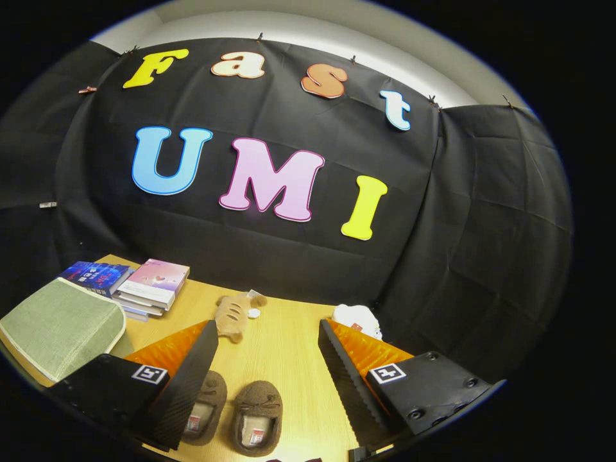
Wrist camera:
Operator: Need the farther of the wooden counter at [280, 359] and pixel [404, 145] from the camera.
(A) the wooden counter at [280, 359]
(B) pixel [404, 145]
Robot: (B)
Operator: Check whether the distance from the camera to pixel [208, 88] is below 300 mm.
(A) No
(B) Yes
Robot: (A)
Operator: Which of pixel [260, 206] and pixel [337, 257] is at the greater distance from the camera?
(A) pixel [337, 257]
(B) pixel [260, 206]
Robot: (A)
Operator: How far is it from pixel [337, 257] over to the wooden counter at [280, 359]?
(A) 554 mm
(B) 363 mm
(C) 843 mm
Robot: (A)
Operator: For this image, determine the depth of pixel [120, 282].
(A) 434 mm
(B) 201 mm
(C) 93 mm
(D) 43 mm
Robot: (A)
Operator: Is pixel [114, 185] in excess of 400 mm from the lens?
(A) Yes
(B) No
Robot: (A)
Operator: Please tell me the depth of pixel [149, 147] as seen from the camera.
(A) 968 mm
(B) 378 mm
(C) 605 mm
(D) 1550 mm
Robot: (C)
